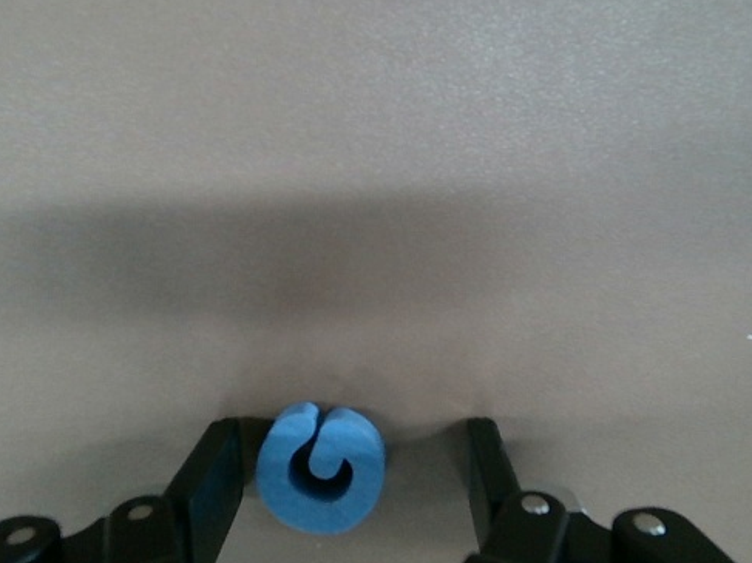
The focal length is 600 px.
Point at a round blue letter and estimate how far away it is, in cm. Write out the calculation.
Pixel: (321, 468)
Edge pixels: (259, 460), (384, 478)
Size in the image = √((384 − 259)² + (478 − 460)²) = 126 px
Real size ≈ 3.1 cm
Distance from the camera = focal length × real size / size in the image = 600 × 3.1 / 126 = 14.8 cm
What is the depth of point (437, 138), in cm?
14.0
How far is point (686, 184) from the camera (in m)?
0.141
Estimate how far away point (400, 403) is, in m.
0.148
